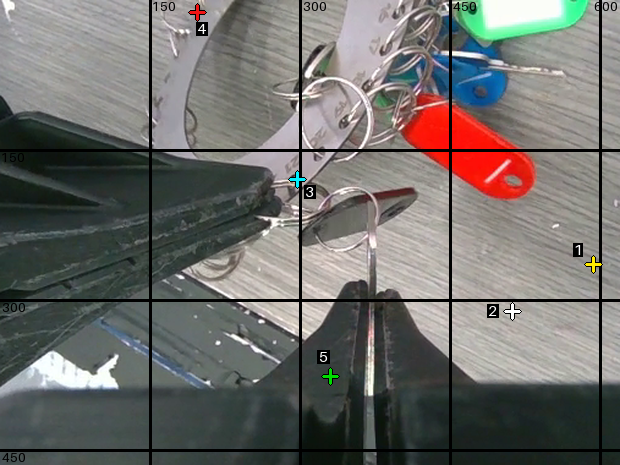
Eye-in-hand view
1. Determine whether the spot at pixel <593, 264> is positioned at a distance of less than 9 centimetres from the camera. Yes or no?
no
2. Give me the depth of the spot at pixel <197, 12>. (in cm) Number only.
24.9
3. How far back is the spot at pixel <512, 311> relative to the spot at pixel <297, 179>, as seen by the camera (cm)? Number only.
6.2
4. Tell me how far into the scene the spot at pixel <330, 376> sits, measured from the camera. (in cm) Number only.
8.4
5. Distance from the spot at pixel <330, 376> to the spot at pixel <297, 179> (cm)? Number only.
7.7
